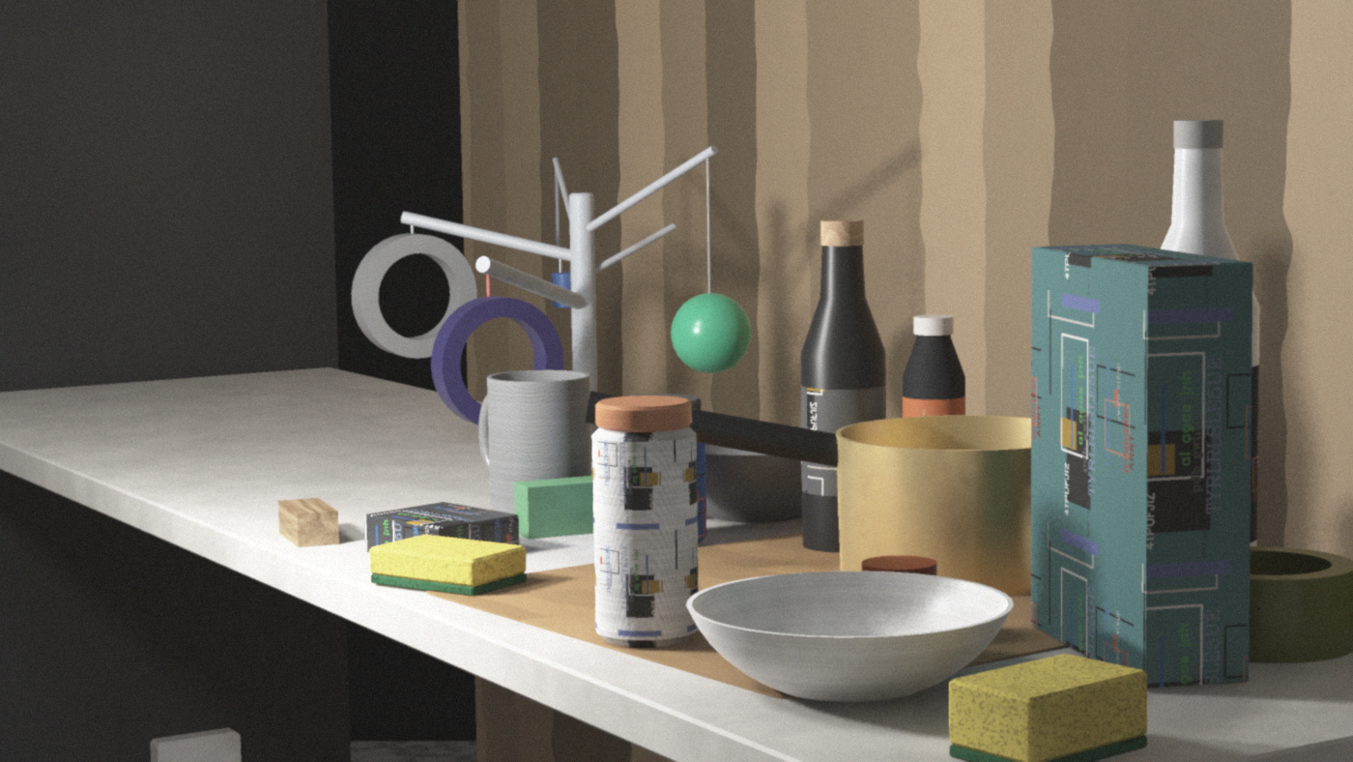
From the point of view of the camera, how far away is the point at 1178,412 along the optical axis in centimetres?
137.3

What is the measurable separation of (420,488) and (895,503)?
0.590 meters

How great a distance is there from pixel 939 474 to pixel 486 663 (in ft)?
1.027

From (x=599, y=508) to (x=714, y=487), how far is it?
40.1 cm

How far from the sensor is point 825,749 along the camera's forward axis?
1.281 meters

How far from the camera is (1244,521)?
1.389 meters

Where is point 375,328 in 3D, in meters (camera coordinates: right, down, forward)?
(-0.261, -0.046, 2.224)

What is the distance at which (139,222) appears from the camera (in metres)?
2.905

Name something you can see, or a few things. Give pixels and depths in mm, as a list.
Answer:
- box (1142, 458): 1377 mm

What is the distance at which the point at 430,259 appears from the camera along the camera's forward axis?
4.690 meters

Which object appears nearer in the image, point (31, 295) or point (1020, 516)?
point (1020, 516)

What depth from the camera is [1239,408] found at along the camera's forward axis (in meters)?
1.381

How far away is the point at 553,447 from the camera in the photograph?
75.88 inches

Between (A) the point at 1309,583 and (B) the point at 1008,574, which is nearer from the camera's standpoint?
(A) the point at 1309,583

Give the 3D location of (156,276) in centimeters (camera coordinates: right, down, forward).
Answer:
(-59.2, -11.9, 292.1)

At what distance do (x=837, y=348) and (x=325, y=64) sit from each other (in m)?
1.369

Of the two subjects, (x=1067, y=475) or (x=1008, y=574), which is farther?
(x=1008, y=574)

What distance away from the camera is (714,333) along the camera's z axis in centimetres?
210.4
